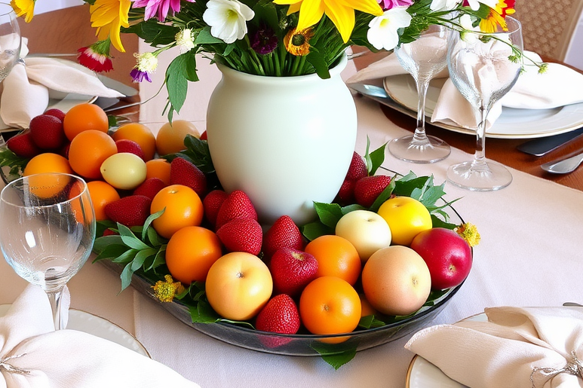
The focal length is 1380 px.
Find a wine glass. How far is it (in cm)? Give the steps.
Position in the image: (481, 91)
Endpoints: (477, 190), (506, 17)
Size in the image = √((506 - 477)² + (190 - 17)²) = 175 px
Real size ≈ 19.4 cm
Depth = focal length × real size / size in the image = 1380 × 19.4 / 175 = 153.0 cm
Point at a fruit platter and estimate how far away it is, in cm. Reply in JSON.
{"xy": [251, 261], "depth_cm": 126.5}
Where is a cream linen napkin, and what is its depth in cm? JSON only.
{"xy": [16, 84], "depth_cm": 174.4}
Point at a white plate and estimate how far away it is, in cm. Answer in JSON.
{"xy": [508, 116], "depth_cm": 173.3}
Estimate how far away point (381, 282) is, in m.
1.265
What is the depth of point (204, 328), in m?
1.284
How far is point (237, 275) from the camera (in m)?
1.255
